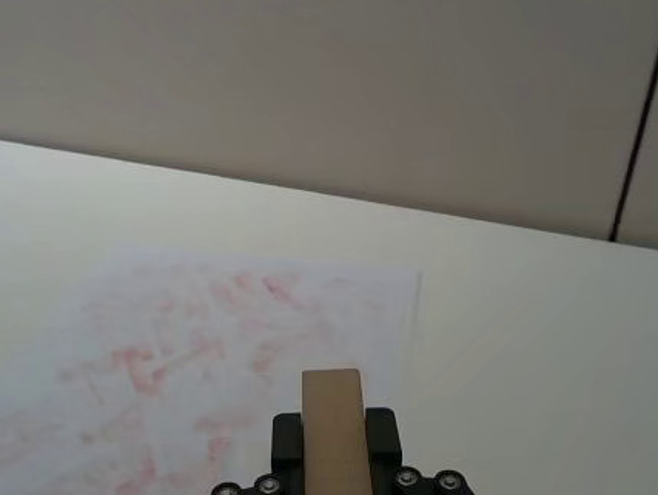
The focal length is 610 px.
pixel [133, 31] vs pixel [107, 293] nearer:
Pixel [107, 293]
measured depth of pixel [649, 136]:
15 inches
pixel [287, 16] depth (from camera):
17 inches
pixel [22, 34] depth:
21 inches
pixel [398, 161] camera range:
18 inches
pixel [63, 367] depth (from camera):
12 inches
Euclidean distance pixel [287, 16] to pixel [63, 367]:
11 inches
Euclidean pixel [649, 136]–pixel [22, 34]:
20 inches
